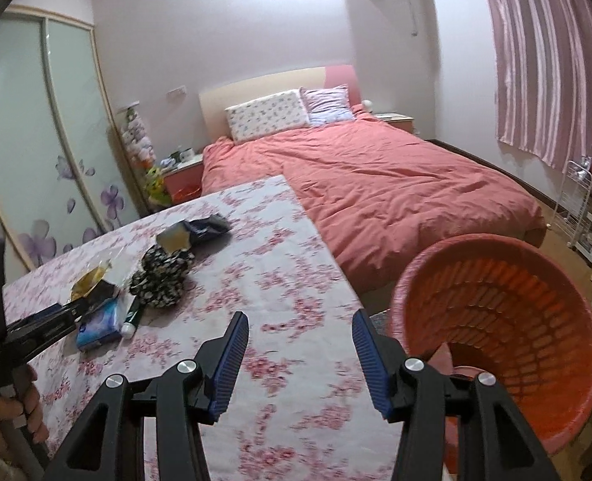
[INFO] depth to point [514, 225]: 70 centimeters
[INFO] depth to point [357, 55]: 201 centimeters
[INFO] depth to point [369, 45]: 196 centimeters
[INFO] depth to point [413, 307]: 25 centimeters
